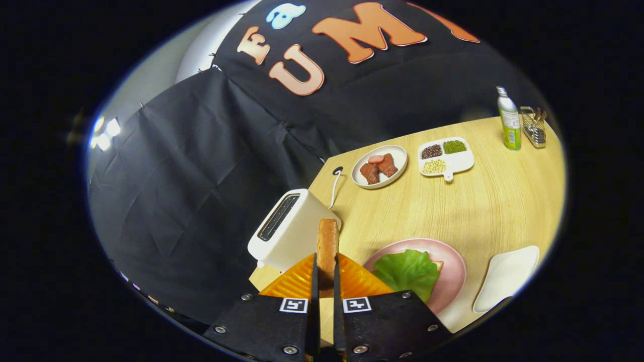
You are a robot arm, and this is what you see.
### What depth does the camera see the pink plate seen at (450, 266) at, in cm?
18.1 centimeters

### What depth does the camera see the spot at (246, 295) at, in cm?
6.2 centimeters

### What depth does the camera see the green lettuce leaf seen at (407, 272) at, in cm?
22.0 centimeters

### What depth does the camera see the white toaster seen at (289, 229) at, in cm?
32.3 centimeters

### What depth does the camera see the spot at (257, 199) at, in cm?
93.8 centimeters

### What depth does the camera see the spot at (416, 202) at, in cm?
34.5 centimeters

